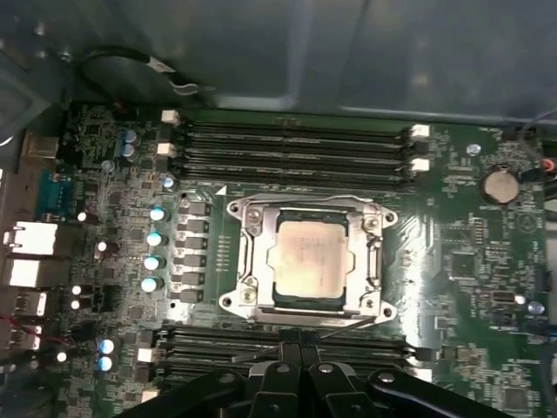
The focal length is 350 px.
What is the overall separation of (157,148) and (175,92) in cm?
3.7

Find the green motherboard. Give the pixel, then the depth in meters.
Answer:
(470,261), 0.208 meters

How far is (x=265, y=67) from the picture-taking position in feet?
0.594

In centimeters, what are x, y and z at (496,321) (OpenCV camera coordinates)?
(13.0, 6.5, 20.3)

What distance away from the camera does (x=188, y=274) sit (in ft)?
0.664

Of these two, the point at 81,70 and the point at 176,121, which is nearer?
the point at 81,70

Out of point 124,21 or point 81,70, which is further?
point 81,70

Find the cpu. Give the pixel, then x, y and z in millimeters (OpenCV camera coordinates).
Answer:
(307, 261), at (17, 28, 201)

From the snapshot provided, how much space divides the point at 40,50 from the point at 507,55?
21.6cm

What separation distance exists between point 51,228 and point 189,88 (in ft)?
0.357

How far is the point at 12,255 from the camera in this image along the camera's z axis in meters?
0.183

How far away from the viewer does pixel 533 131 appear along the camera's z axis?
211mm

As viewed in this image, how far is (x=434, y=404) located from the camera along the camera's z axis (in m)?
0.097

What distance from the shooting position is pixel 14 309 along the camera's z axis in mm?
189

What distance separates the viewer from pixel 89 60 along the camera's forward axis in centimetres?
16.8

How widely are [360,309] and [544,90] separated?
0.153 metres

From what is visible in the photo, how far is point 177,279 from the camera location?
0.207 m

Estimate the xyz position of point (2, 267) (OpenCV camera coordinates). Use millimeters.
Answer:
(-146, 29, 180)

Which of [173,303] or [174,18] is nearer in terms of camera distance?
[174,18]
